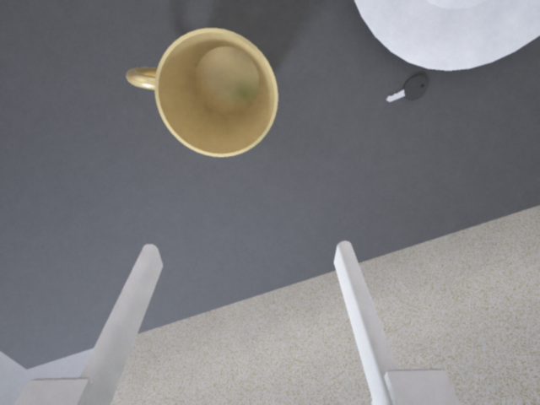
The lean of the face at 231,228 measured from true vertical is 90 degrees.
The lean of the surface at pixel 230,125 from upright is 5 degrees.
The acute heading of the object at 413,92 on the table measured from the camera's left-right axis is 22 degrees.
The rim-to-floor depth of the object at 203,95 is 0.111 m.
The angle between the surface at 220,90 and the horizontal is 0 degrees.
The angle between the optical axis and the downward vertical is 29 degrees.
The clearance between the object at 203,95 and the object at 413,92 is 0.146 m.
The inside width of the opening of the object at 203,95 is 0.086 m.
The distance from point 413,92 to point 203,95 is 0.240 m.
